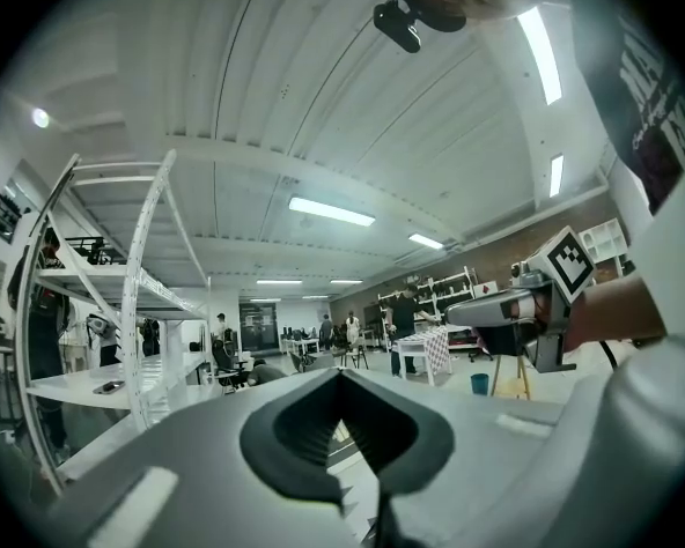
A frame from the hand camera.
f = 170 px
Taking depth into account, the spot at pixel <281, 328> and the spot at pixel <453, 162> are 18.2 ft apart.
Straight-line distance, the spot at pixel <376, 212> to the spot at pixel <329, 230>: 3.1 ft.
Looking at the spot at pixel <310, 276> and the spot at pixel <329, 230>, the camera sits closer to the spot at pixel <329, 230>.
Of the spot at pixel <495, 259> and the spot at pixel <376, 212>, the camera is farther from the spot at pixel <495, 259>.
The segment joining the spot at pixel <267, 289> and the spot at pixel <310, 276> has a length of 4.6 ft.
